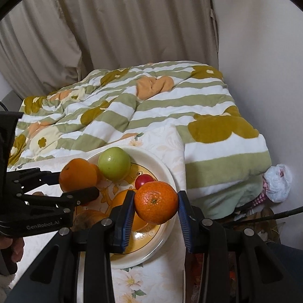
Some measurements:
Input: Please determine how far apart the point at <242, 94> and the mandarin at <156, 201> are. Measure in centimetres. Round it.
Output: Straight line: 92 cm.
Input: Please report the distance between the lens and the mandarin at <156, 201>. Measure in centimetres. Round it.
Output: I'd estimate 10 cm.
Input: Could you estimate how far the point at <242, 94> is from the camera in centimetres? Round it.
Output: It's roughly 71 cm from the lens.
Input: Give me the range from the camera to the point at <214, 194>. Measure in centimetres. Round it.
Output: It's roughly 41 cm from the lens.
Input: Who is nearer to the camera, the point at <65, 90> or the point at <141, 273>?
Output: The point at <141, 273>, by the look of it.
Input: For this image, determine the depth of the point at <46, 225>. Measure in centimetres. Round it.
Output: 9 cm.
